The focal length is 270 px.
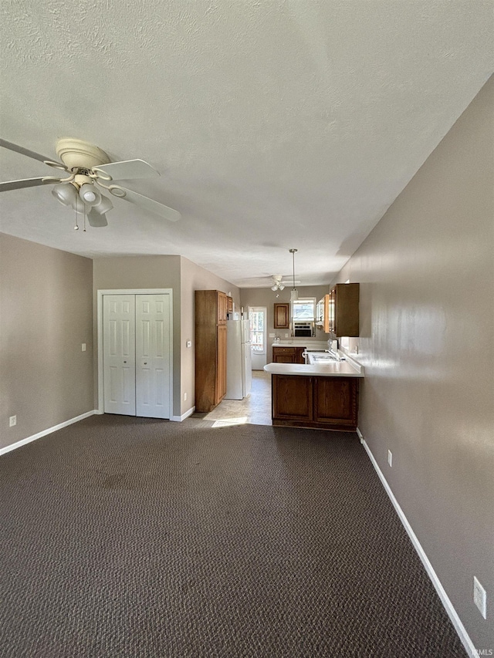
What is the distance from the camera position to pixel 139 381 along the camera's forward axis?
4.49 meters

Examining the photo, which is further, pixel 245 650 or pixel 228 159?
pixel 228 159

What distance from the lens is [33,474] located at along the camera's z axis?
2.78 meters

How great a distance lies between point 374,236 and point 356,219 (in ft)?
1.22

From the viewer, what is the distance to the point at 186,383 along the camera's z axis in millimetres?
4520

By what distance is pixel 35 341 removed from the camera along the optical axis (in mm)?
3654

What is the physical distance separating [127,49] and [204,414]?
4.47 meters

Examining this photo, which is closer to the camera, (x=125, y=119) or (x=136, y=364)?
(x=125, y=119)

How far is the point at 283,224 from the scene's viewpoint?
291 cm

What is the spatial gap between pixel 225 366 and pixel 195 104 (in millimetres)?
4591

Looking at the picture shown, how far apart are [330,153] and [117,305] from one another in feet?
13.1

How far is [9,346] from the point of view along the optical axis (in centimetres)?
335

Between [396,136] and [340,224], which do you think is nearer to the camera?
[396,136]

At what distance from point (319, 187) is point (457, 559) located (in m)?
2.44

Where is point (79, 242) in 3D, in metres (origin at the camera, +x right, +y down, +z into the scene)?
(-2.24, -1.15, 3.60)

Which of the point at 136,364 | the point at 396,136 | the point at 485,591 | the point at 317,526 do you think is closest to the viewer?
the point at 485,591

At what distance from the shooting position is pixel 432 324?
5.29 ft

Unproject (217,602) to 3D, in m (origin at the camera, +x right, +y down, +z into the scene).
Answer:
(-0.17, 1.54, 1.52)

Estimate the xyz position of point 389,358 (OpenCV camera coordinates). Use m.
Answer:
(1.29, 0.27, 2.44)

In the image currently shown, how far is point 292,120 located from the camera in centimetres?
139

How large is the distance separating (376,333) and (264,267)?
2.89 meters

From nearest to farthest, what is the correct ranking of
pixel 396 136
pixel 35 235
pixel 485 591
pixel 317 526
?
pixel 485 591 < pixel 396 136 < pixel 317 526 < pixel 35 235

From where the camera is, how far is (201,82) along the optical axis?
1162 mm
